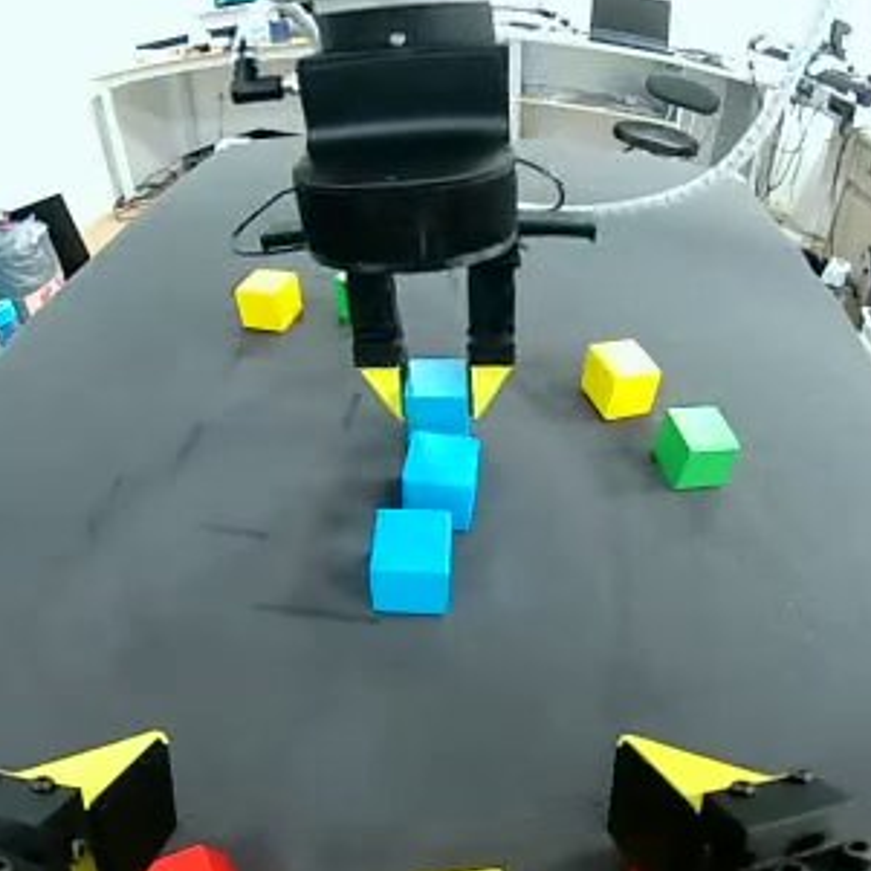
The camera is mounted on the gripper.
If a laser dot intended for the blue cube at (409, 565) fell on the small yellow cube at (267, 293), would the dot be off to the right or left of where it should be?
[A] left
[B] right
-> A
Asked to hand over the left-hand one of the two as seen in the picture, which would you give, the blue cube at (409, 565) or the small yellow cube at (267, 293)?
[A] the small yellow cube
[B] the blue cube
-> A
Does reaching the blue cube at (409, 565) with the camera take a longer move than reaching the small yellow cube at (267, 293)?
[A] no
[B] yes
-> A
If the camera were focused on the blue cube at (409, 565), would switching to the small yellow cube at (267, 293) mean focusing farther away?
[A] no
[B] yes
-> B
